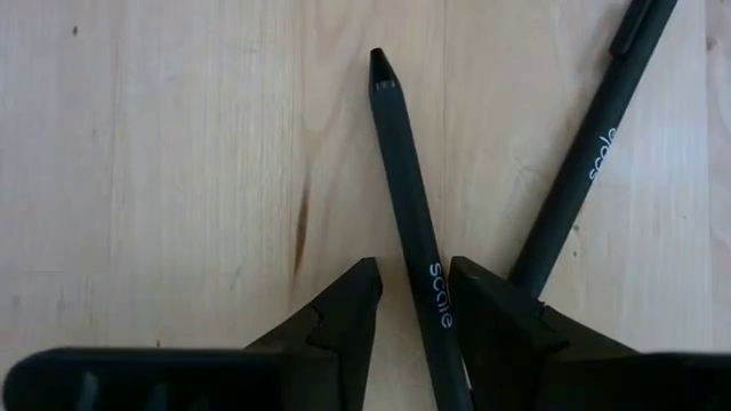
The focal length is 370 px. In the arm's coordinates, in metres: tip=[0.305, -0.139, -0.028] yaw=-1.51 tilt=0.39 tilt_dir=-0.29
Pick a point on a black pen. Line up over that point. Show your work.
Black pen: at (427, 281)
Going straight down, the gripper lands at: (403, 273)
Offset right in the picture: about 0.001 m
Offset up in the picture: about 0.001 m
Picture right, in the arm's axes = (cos(yaw), sin(yaw)) = (cos(-1.51), sin(-1.51)) = (0.061, -0.998)
Picture up, in the arm's axes = (-sin(yaw), cos(yaw)) = (0.998, 0.061)
Move = offset right * picture right + offset up * picture up = 0.001 * (0.061, -0.998) + 0.001 * (0.998, 0.061) = (0.001, -0.001) m
Goal = tip + move = (0.305, -0.139) + (0.001, -0.001) = (0.306, -0.140) m
Distance to move = sqrt(0.001^2 + (-0.001)^2) = 0.001 m
Lined up before moving (within 0.02 m)? 0.001 < 0.02, so yes
